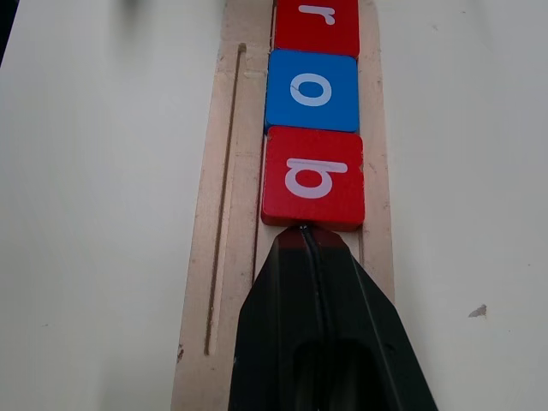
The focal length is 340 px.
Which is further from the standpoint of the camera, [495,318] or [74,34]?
[74,34]

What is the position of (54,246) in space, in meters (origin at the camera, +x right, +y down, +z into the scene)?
(-0.067, 0.013, 0.105)

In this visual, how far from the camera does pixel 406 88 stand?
126mm

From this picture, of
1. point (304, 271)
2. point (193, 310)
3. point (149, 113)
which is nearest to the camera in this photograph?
point (304, 271)

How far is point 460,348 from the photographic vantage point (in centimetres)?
10.0

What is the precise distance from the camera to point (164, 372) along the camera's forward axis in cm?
9.4

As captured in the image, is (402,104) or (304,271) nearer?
(304,271)

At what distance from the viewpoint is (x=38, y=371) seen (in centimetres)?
9.4

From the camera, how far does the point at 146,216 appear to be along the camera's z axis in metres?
0.11

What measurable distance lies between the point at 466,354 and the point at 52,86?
165 mm

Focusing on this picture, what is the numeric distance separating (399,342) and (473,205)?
73 millimetres

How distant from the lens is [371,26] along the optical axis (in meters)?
0.13

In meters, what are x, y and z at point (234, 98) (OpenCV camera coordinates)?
(-0.012, -0.036, 0.114)

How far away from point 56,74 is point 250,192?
88 millimetres

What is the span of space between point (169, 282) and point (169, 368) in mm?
24

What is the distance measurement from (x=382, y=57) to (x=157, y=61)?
85 mm

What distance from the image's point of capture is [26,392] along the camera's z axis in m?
0.09

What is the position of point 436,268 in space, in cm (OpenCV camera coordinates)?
(5.3, 2.0, 10.6)

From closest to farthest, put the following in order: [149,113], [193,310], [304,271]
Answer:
[304,271] → [193,310] → [149,113]

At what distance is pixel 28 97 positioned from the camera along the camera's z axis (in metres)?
0.12

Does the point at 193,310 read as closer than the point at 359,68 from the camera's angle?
Yes

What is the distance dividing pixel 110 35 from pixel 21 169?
6.0 centimetres

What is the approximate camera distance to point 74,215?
0.11m
